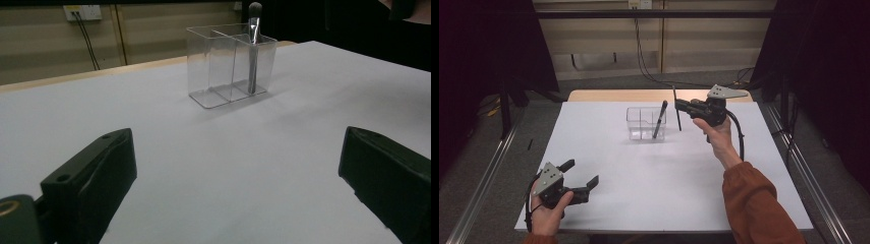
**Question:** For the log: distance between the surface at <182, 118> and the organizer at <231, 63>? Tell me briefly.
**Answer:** Around 3.9 inches, point to point.

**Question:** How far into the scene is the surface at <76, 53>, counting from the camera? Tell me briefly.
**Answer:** Roughly 50.0 inches from the viewpoint.

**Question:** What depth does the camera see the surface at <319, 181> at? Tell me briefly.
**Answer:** Somewhere near 8.6 inches.

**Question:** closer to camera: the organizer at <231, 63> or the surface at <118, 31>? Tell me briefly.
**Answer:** Looks like the organizer at <231, 63>.

